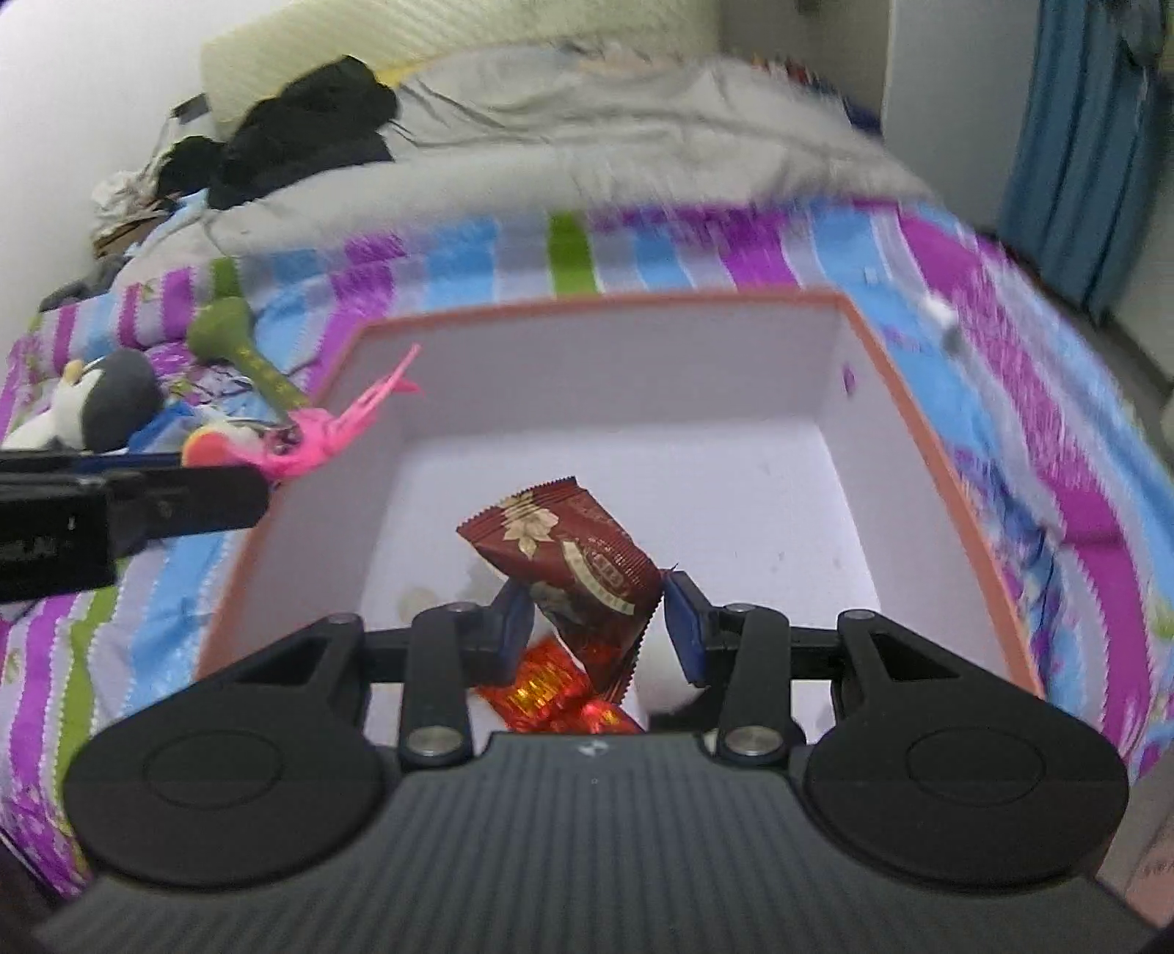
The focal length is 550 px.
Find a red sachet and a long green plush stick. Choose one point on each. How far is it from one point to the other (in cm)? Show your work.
Red sachet: at (548, 534), depth ≈ 13.0 cm
Long green plush stick: at (218, 332), depth ≈ 53.0 cm
Offset in the image plane ≈ 47.5 cm
Depth offset = 53.0 - 13.0 = 40.0 cm
Total distance = sqrt(offset in the image plane^2 + depth offset^2) = sqrt(47.5^2 + 40.0^2) = 62.1 cm
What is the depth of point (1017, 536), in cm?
29.9
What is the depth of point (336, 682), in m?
0.067
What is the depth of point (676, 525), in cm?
35.4
